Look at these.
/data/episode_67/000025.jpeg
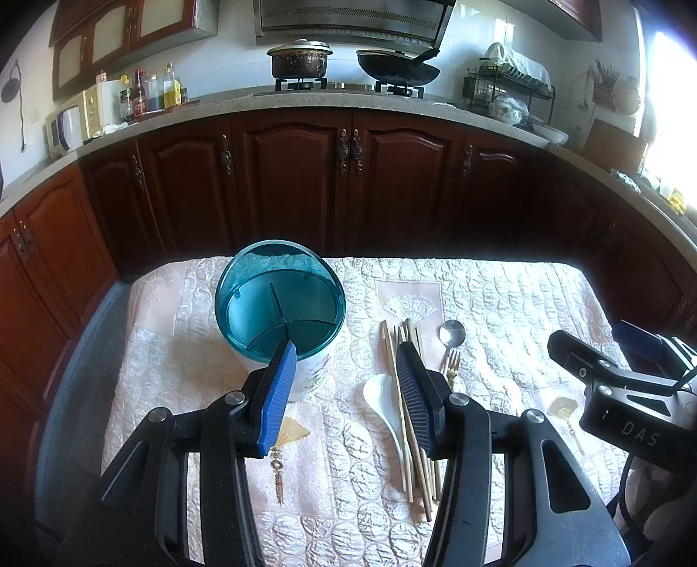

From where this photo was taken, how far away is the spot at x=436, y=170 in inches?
33.8 inches.

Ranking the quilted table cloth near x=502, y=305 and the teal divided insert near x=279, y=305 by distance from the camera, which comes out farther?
The quilted table cloth.

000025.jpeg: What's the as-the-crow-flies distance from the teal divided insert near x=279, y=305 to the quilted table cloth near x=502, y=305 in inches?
13.7 inches.

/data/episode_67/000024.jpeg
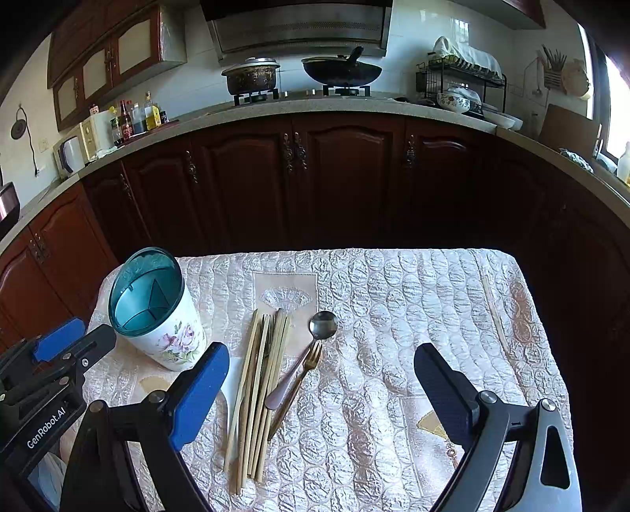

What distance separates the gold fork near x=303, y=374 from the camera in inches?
11.7 inches.

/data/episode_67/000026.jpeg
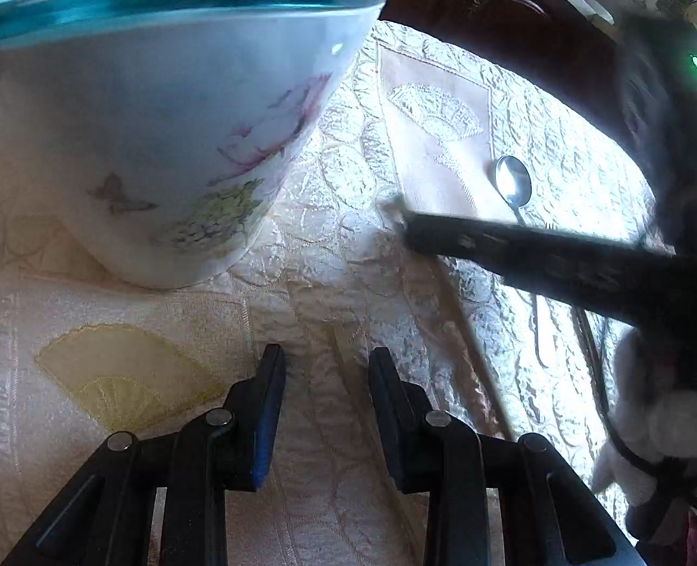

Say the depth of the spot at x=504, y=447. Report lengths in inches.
2.9 inches.

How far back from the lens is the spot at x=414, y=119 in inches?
8.0 inches.

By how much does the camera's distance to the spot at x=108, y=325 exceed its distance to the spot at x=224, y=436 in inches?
1.0 inches.

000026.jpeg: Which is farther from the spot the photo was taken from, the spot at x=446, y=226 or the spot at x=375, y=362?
The spot at x=446, y=226.

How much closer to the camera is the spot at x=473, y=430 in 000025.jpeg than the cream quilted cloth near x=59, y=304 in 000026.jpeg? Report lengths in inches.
1.3 inches.

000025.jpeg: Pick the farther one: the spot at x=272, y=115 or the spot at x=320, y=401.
The spot at x=272, y=115.

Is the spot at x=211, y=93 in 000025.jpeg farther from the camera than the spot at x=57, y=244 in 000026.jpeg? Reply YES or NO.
YES.

